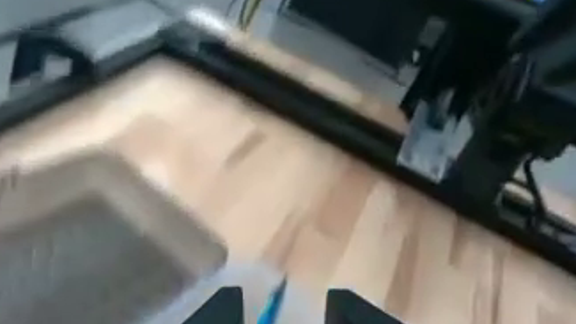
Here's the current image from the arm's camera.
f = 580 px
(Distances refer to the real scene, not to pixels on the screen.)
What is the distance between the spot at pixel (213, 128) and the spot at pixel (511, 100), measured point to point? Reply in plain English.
The Euclidean distance from the spot at pixel (213, 128) to the spot at pixel (511, 100) measures 27.2 cm.

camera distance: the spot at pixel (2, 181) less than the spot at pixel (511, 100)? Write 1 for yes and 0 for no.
1

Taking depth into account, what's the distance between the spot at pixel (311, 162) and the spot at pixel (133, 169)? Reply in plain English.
The 3D distance between the spot at pixel (311, 162) and the spot at pixel (133, 169) comes to 19.0 cm.

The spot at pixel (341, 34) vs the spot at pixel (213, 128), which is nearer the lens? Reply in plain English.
The spot at pixel (341, 34) and the spot at pixel (213, 128) differ in depth, and the closer of them is the spot at pixel (213, 128).

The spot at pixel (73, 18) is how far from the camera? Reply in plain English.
The spot at pixel (73, 18) lies at roughly 254.0 cm from the camera.

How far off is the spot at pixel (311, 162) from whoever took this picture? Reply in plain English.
The spot at pixel (311, 162) has a depth from the camera of 57.9 cm.

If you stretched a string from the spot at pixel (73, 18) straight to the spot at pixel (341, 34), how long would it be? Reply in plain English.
The distance separating the spot at pixel (73, 18) and the spot at pixel (341, 34) is roughly 139.7 cm.

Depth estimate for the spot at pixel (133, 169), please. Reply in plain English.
The spot at pixel (133, 169) lies at roughly 45.9 cm from the camera.

